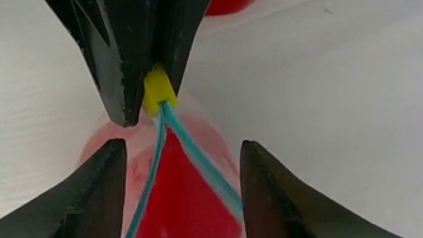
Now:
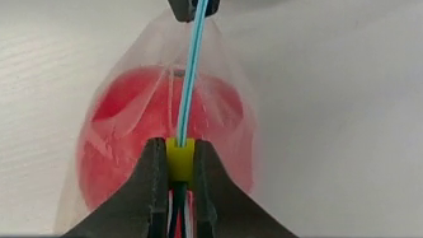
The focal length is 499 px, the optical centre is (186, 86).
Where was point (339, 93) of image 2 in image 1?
[260, 136]
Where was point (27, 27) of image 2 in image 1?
out of view
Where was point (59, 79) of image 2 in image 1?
out of view
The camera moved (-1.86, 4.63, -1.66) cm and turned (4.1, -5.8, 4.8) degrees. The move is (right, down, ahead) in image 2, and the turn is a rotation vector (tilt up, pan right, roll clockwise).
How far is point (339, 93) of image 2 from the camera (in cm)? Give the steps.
In image 1: (260, 136)
Lens distortion: small
With the camera's turn undone = (260, 136) rotated by (-4.1, 5.8, -4.8) degrees = (319, 165)
Disparity in y = 165 - 93 = 72 px
Pixels from centre = 165 - 86 = 79 px
Depth = (focal length × move down - pixels from centre × move ahead) / disparity = (499 × 4.63 - 79 × (-1.66)) / 72 = (2310.37 - (-131.14)) / 72 = 2441.51 / 72 = 33.9 cm
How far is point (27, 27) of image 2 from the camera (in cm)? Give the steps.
In image 1: out of view, so can't triangulate
Estimated depth ≈ 32.9 cm
